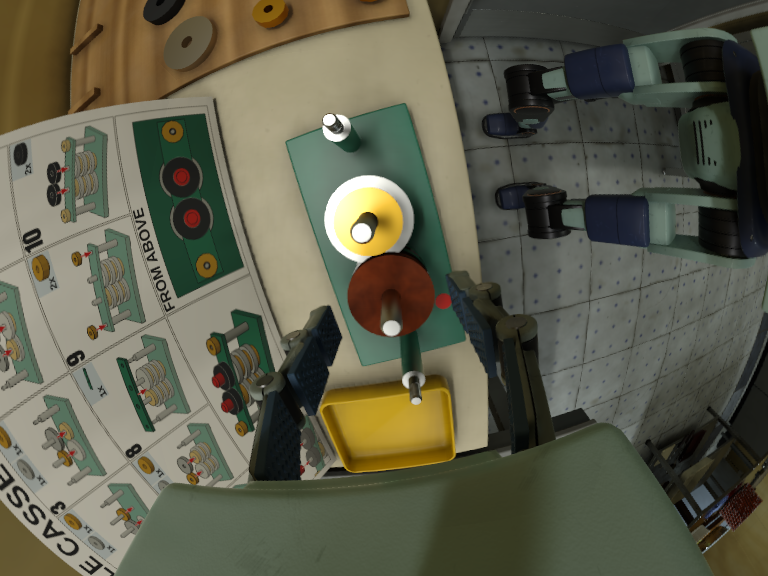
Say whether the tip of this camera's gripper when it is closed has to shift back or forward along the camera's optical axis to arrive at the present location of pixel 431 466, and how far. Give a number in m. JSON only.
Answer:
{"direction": "back", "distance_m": 0.120}

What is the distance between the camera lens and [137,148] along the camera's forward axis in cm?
16.1

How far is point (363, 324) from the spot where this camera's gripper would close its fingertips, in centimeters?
4.4

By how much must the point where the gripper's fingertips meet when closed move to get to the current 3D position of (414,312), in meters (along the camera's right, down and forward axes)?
(0.016, -0.002, 0.036)

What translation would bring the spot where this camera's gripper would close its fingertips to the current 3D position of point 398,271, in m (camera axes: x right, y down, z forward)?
(0.005, -0.029, 0.027)

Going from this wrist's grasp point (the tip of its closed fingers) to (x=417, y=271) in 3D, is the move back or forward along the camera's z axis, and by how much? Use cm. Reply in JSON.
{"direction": "forward", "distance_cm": 2.7}

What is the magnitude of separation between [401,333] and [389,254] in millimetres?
56

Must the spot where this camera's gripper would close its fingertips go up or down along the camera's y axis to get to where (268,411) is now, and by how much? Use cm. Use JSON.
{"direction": "down", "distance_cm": 2.5}

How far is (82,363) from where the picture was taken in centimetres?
13.0

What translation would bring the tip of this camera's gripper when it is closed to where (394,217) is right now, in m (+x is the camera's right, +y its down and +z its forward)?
(0.002, -0.061, 0.015)

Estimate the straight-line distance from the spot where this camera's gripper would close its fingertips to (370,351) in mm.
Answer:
114

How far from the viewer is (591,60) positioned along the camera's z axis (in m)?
0.31

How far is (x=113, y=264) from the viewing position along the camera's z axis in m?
0.15

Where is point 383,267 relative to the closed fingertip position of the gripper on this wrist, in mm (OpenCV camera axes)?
(-5, -31, 26)

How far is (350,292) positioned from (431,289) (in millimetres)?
53

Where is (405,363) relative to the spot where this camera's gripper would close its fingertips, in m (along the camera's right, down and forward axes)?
(0.011, 0.037, 0.050)

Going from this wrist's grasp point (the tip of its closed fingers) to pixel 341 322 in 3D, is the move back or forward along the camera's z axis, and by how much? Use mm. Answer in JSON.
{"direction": "forward", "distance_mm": 114}

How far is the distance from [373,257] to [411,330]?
2.23 inches

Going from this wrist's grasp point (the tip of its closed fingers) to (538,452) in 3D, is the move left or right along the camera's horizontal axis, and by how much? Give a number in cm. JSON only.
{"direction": "right", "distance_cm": 1.9}

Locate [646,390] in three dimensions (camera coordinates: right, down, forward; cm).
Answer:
(158.1, 61.7, 130.5)
